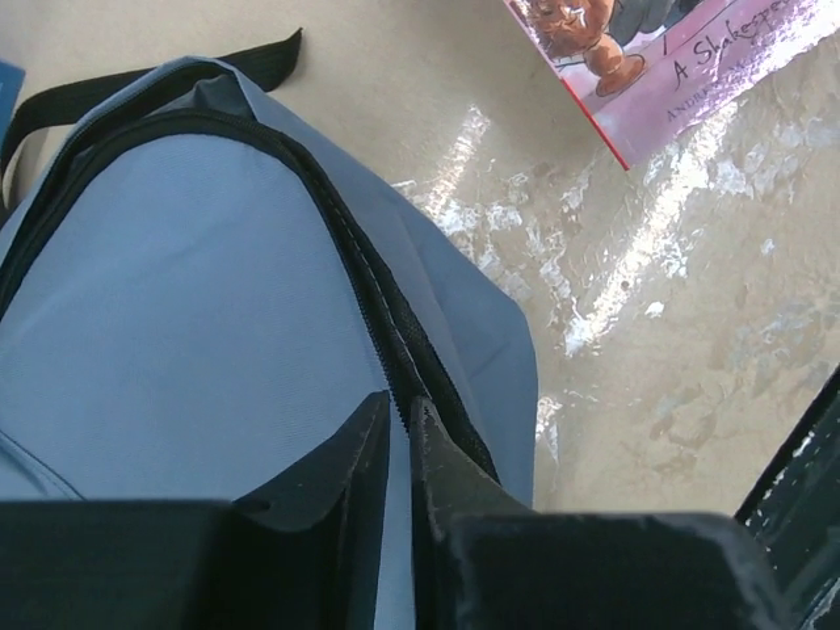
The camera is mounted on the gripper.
Operator: Hey, is the strap near (267, 64) within 50 cm of your fingertips right now? Format: JSON
Robot: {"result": true}
Operator: Hey, is the bag near (217, 282) within 20 cm of your fingertips right now? Format: JSON
Robot: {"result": true}
Operator: Hey, is the book near (649, 66) within 9 cm of your fingertips right now? Format: JSON
Robot: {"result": false}
